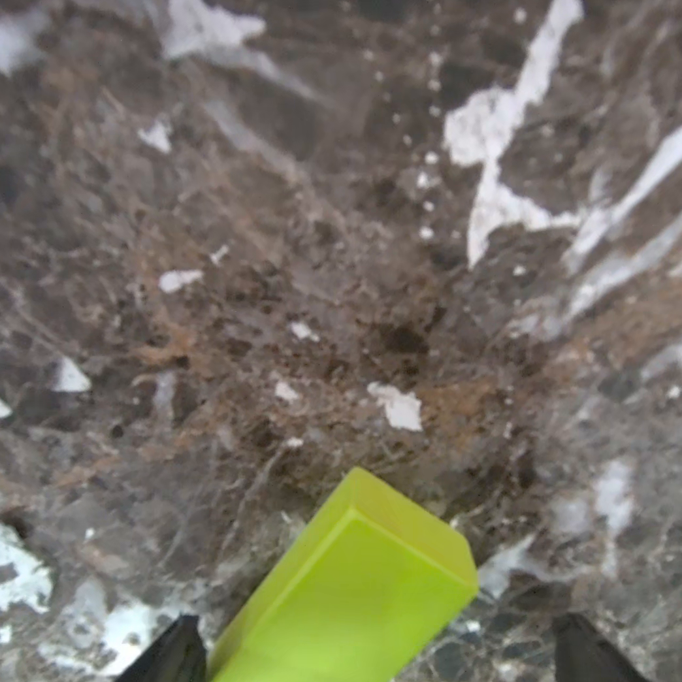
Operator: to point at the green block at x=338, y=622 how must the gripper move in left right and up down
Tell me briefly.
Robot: About 8 millimeters to the left and 13 millimeters up.
